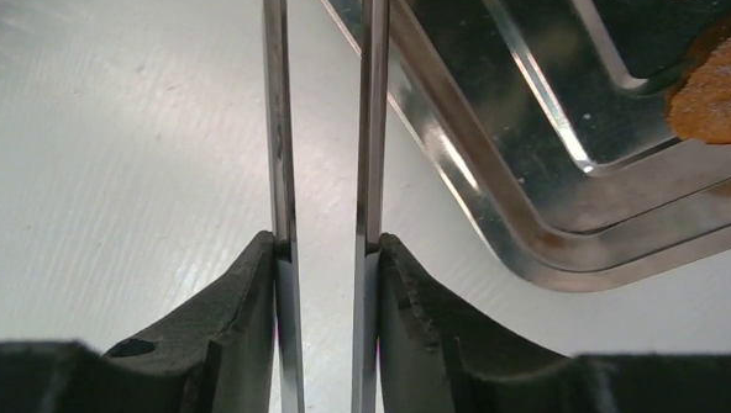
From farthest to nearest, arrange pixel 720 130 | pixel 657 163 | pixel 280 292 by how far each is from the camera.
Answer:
pixel 657 163, pixel 720 130, pixel 280 292

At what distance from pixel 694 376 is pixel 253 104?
183mm

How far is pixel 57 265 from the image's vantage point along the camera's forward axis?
26.0cm

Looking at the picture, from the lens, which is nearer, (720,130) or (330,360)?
(720,130)

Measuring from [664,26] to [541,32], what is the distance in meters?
0.036

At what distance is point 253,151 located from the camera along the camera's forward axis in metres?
0.209

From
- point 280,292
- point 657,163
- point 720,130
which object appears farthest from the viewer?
point 657,163

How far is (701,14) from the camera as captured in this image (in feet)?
0.535

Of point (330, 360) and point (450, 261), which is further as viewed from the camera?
point (330, 360)

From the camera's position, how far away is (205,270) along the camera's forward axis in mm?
247

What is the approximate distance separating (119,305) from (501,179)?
19.9cm

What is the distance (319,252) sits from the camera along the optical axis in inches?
9.13

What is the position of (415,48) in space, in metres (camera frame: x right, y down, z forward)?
(0.016, -0.053, 0.177)

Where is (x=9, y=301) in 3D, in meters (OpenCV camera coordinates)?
(-0.194, 0.052, 0.279)

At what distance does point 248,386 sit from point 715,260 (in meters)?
0.193

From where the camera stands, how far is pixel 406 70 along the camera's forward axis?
17.9cm

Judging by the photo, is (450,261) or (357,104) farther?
(450,261)

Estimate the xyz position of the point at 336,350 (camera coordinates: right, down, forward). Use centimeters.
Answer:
(-1.5, 7.0, 26.2)

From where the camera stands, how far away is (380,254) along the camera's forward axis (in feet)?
0.421

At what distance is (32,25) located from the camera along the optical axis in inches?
7.63

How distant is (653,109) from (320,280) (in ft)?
0.479

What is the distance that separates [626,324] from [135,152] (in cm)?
21.8

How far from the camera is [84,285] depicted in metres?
0.264
